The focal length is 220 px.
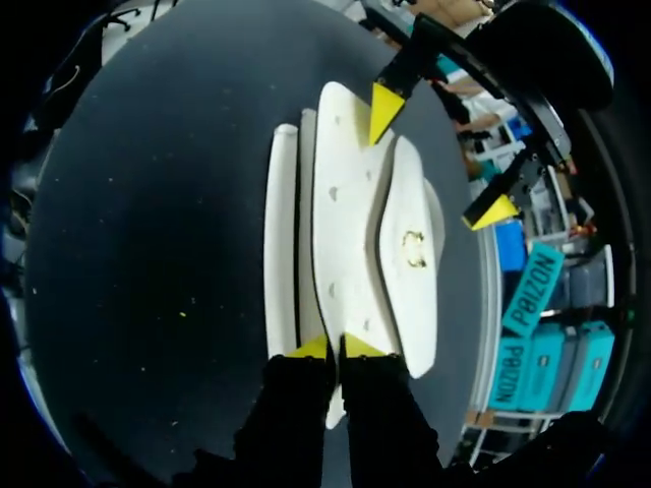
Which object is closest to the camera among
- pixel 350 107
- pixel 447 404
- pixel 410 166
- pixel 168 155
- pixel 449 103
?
pixel 168 155

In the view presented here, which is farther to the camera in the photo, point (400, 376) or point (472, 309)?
point (472, 309)

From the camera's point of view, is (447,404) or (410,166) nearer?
(410,166)

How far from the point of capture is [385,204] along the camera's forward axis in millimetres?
145

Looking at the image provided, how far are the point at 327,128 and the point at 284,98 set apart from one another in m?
0.081

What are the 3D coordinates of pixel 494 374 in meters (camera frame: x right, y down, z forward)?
(0.678, 0.522, 0.626)

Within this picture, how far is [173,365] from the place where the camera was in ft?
0.274

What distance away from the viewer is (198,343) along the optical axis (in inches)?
3.81

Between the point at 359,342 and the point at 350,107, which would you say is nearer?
the point at 359,342

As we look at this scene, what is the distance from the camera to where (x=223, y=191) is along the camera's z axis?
11.7cm

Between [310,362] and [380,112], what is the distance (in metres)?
0.134

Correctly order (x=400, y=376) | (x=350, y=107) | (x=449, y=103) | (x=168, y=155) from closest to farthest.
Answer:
(x=400, y=376) → (x=168, y=155) → (x=350, y=107) → (x=449, y=103)

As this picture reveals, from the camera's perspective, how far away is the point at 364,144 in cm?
13.8

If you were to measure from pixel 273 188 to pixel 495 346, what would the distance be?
3.086ft

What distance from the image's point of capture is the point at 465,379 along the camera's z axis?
338 mm

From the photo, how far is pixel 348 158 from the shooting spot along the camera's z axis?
4.96 inches

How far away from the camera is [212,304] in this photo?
0.106m

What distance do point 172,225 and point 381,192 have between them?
5.39 inches

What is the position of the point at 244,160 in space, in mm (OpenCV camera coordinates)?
(-62, -63, 127)

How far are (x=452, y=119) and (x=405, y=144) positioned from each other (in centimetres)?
182.7

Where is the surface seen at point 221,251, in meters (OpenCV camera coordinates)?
(-0.067, -0.001, 0.114)

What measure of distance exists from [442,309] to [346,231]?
23.0 centimetres

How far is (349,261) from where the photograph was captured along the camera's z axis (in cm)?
11.8
